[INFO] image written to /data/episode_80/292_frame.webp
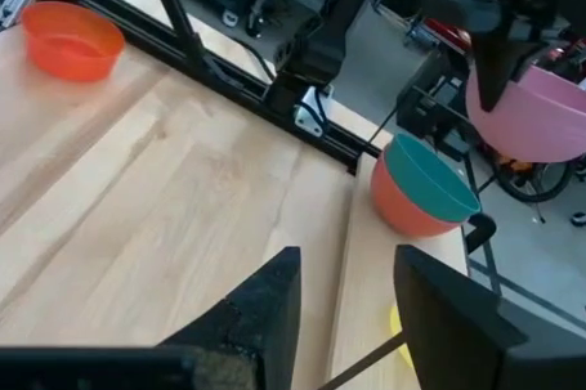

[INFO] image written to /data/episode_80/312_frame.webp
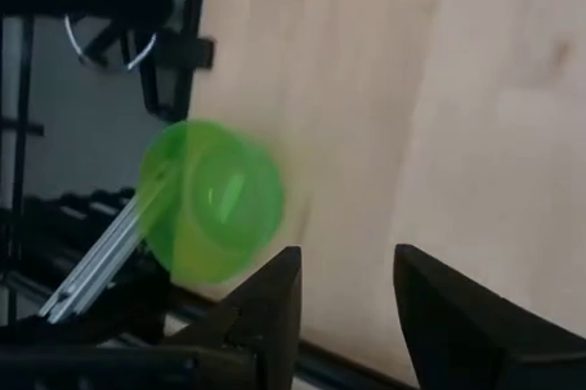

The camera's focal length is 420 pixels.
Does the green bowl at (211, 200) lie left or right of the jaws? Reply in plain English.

Left.

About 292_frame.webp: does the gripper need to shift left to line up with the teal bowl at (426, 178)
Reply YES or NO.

NO.

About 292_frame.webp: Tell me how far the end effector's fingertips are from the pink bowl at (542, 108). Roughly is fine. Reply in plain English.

Approximately 33 centimetres.

